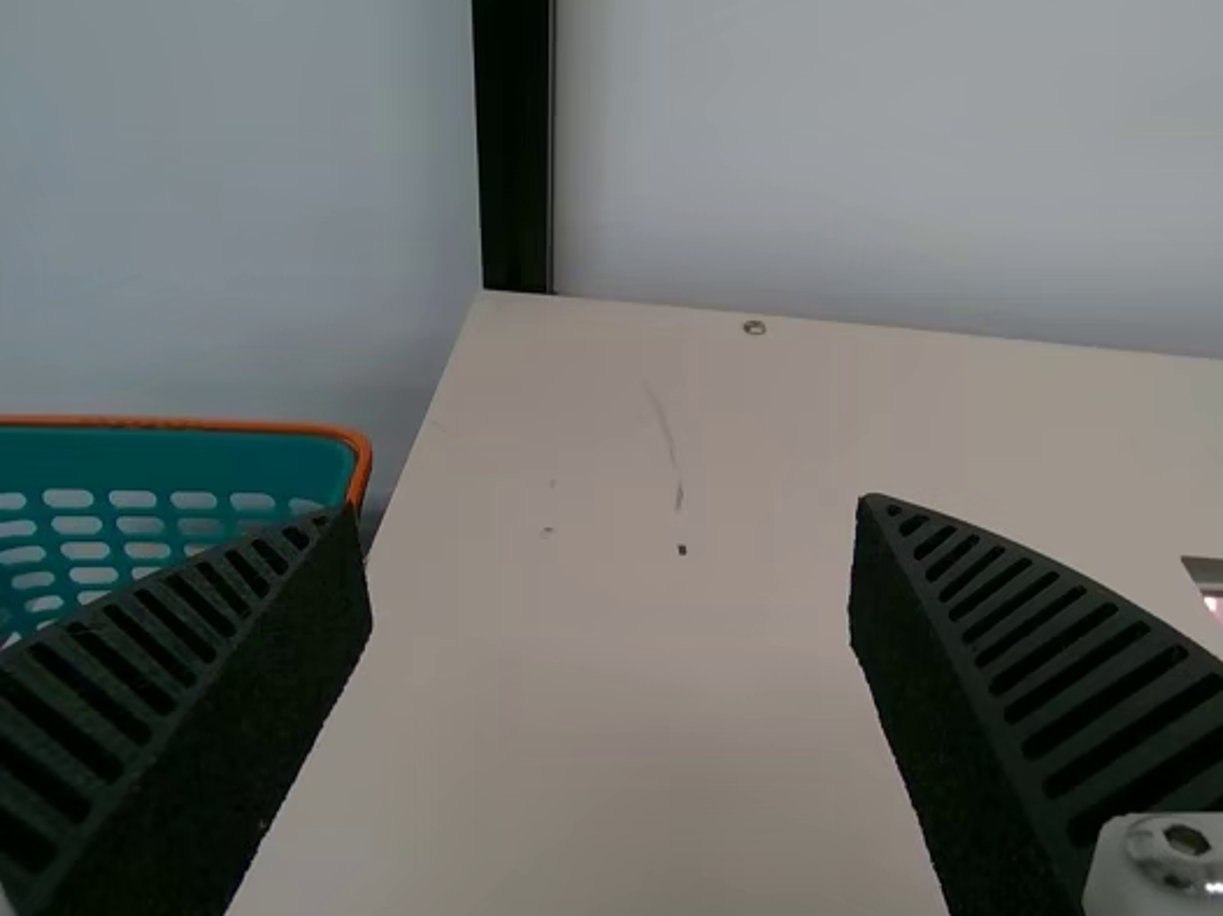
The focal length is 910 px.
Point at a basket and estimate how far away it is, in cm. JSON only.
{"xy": [159, 468], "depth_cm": 51.9}
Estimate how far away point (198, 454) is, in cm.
51.4
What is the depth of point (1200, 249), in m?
0.572
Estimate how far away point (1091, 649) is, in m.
0.093
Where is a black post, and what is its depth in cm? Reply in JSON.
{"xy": [517, 133], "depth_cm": 50.4}
